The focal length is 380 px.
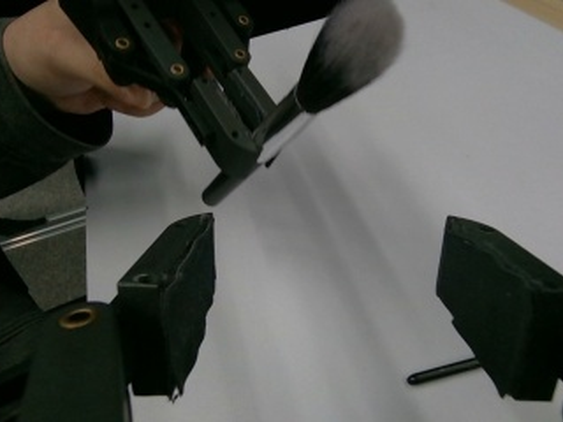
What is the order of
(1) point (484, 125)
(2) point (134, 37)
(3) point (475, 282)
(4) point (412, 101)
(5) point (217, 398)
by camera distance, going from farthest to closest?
(4) point (412, 101) > (1) point (484, 125) > (5) point (217, 398) > (2) point (134, 37) > (3) point (475, 282)

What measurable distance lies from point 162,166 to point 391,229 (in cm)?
20.7

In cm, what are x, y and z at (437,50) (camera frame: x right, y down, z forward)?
(16.5, -17.0, 39.9)

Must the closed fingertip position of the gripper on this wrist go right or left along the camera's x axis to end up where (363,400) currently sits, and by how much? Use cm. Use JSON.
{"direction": "right", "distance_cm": 3.2}

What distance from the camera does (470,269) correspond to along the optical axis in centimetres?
8.5

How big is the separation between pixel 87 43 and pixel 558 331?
0.726 ft

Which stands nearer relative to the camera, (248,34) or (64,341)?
(64,341)

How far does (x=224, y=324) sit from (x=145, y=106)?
0.141 meters

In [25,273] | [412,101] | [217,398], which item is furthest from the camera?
[25,273]

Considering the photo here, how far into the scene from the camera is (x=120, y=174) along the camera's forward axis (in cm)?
34.6

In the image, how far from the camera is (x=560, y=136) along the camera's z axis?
29.8 cm

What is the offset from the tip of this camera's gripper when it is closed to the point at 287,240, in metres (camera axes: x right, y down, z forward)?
(-0.007, 0.014, 0.162)

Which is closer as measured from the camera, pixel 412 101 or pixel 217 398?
pixel 217 398

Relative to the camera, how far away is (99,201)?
32.9 cm

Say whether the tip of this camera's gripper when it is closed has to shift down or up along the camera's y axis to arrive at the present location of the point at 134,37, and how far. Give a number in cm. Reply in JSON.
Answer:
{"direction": "up", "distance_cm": 7.9}

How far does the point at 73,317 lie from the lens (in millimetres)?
67

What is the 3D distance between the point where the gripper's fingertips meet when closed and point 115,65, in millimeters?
111

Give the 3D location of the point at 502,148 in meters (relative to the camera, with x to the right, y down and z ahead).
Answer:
(0.176, -0.050, 0.299)

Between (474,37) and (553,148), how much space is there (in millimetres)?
179

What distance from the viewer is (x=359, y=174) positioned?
0.303m

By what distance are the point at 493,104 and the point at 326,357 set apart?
0.876 ft

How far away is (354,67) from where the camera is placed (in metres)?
0.106

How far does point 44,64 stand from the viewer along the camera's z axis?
208 millimetres

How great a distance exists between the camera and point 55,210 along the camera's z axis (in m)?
1.140

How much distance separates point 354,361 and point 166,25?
0.209 metres

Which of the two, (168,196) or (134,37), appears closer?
(134,37)

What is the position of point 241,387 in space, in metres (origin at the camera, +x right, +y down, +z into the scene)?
(-0.022, 0.099, 0.215)
